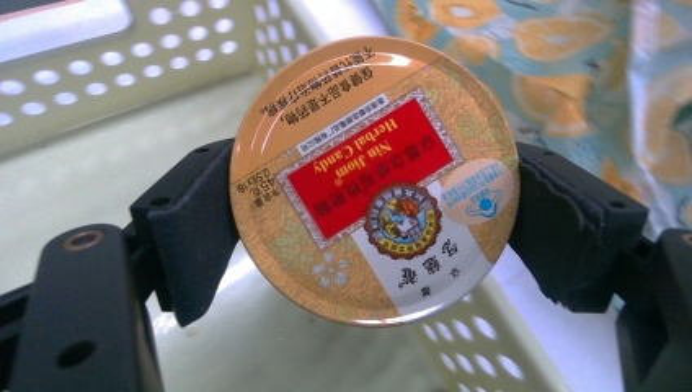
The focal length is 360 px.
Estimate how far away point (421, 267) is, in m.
0.08
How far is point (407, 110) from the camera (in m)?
0.08
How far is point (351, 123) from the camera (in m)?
0.08
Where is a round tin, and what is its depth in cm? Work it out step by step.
Location: (376, 173)
Edge pixels: (230, 182), (518, 182)
Apparent span = 518 - 230 = 288 px
Physical span ≈ 6.6 cm
Distance from the camera = focal length * physical span / apparent span = 360 * 6.6 / 288 = 8.2 cm
